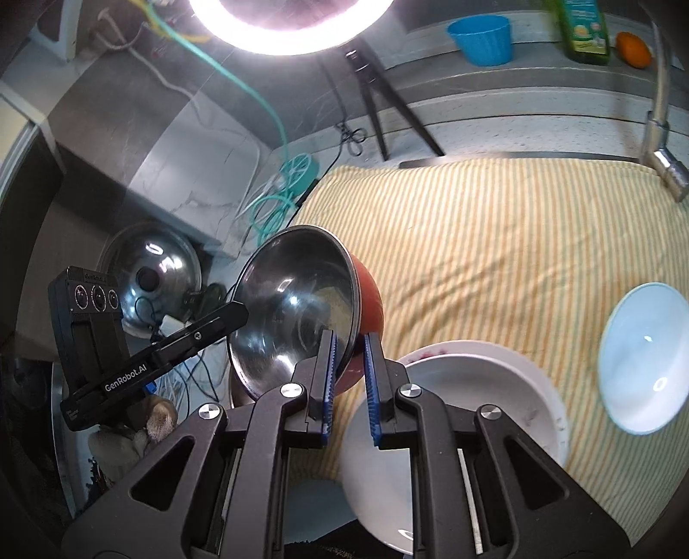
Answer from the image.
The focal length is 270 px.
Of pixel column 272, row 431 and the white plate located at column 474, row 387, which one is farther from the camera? The white plate located at column 474, row 387 is deeper.
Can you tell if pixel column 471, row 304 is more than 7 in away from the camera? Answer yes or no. yes
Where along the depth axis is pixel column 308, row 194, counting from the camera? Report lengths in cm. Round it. It's 48 cm away.
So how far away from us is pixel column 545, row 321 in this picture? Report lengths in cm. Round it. It's 18 cm away.
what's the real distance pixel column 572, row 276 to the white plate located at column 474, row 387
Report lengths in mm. Best guess: 136 mm.
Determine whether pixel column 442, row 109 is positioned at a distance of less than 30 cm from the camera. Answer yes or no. no
